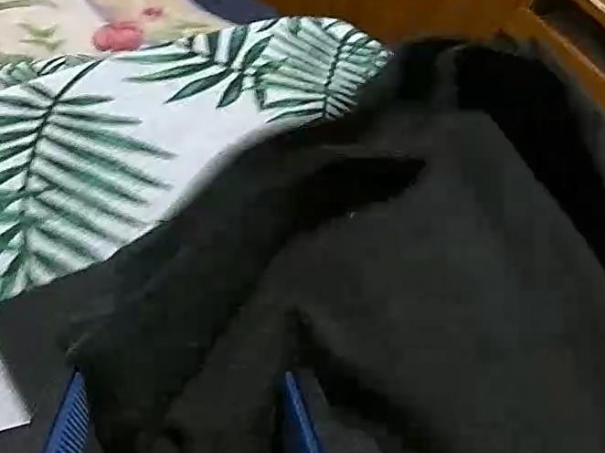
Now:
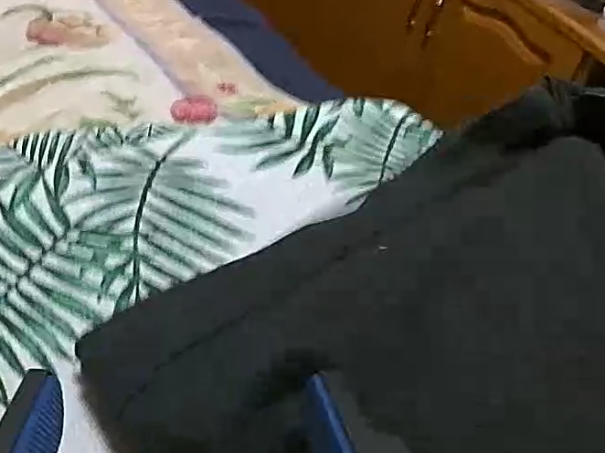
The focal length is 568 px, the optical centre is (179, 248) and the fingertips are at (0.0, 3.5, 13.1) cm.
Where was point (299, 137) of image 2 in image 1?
[225, 60]
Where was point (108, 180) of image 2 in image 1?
out of view
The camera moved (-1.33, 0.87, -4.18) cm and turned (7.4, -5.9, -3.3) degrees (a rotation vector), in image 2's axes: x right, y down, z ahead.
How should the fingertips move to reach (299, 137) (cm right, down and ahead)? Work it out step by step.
Match in image 1: (225, 60)
Lens distortion: small
Without the rotation = (225, 60) rotated by (-7.4, 5.9, 3.3) degrees = (291, 141)
Disparity in x = 291 - 299 = -8 px, too small to triangulate
Depth ≈ 28.5 cm
Right of the camera ≈ 6.2 cm
Down from the camera ≈ -5.7 cm
Offset = (right, down, depth) - fingertips = (6.2, -5.7, 28.5) - (0.0, 3.5, 13.1) = (6.2, -9.2, 15.4) cm
Between the fingers? no
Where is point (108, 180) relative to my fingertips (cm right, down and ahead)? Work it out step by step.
Match in image 1: out of view, so can't triangulate
Depth ≈ 24.0 cm
Right of the camera = (x - centre x) * depth / focal length = (108 - 179) * 24.0 / 568 = -3.0 cm
Down from the camera = (y - centre y) * depth / focal length = (180 - 248) * 24.0 / 568 = -2.9 cm
Offset = (right, down, depth) - fingertips = (-3.0, -2.9, 24.0) - (0.0, 3.5, 13.1) = (-3.0, -6.4, 10.9) cm
Between the fingers? no
